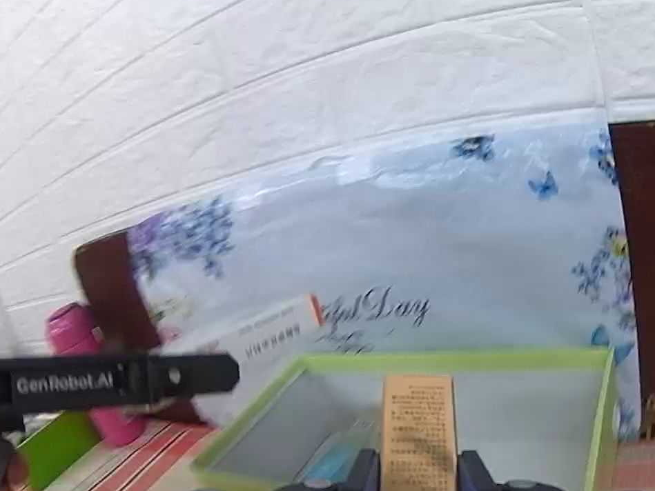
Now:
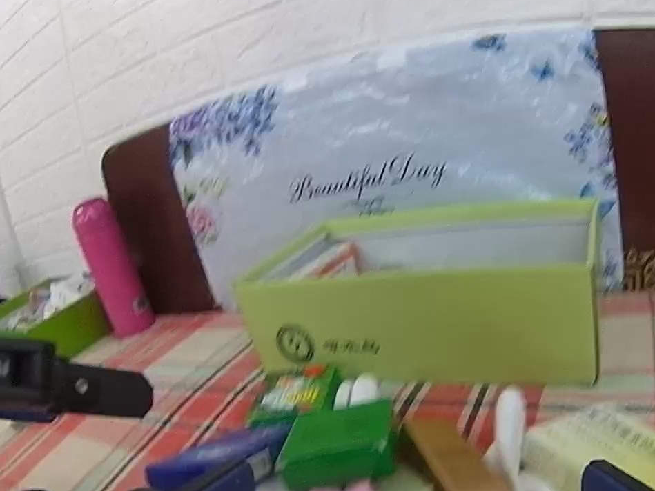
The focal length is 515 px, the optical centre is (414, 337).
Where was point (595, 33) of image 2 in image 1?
[612, 130]
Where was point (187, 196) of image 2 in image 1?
[155, 313]
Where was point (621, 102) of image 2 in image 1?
[644, 221]
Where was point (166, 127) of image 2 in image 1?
[126, 235]
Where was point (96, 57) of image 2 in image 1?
[53, 148]
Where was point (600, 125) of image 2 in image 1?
[618, 254]
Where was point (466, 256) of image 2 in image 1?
[458, 405]
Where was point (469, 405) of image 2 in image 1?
out of view
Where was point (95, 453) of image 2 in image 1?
out of view
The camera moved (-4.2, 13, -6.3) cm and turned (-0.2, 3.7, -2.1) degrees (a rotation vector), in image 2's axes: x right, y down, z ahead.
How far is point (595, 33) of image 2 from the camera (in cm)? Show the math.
Match in image 1: (612, 130)
Lens distortion: too large to triangulate
Depth by eye: about 36.3 cm
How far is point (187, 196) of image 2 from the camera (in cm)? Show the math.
Match in image 1: (155, 313)
Lens distortion: too large to triangulate
Depth by eye: about 56.0 cm
